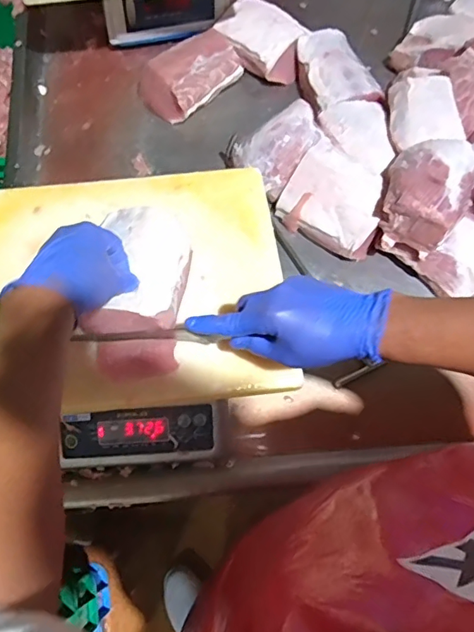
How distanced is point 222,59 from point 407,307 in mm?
615

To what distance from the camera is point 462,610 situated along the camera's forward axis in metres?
0.188

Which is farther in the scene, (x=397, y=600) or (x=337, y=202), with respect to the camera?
(x=337, y=202)

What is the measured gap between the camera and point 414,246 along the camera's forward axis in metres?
0.751

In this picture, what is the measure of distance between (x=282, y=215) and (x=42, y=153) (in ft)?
1.362

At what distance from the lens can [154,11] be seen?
0.898 m

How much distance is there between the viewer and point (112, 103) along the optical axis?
2.936ft

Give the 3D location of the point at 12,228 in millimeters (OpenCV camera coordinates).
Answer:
(-279, -109, 607)

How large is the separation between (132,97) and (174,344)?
56.9 cm

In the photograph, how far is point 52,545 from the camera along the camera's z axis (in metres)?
0.283

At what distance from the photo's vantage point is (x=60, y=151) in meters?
0.843

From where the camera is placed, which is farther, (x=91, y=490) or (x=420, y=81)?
(x=420, y=81)

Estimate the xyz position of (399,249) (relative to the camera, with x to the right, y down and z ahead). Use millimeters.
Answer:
(234, -97, 768)

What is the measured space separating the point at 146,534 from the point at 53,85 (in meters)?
1.119

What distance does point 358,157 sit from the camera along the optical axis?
2.598 ft

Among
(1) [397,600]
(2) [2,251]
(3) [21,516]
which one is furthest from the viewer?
(2) [2,251]

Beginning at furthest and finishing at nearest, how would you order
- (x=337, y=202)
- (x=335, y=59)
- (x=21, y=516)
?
1. (x=335, y=59)
2. (x=337, y=202)
3. (x=21, y=516)

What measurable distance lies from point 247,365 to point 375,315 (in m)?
0.162

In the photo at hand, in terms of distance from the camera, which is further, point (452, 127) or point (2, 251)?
point (452, 127)

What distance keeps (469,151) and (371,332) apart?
44.7 centimetres

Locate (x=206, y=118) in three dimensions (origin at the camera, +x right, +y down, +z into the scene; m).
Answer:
(-0.055, -0.348, 0.893)

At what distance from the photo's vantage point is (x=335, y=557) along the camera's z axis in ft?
0.909

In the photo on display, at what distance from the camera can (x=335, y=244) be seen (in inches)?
30.42
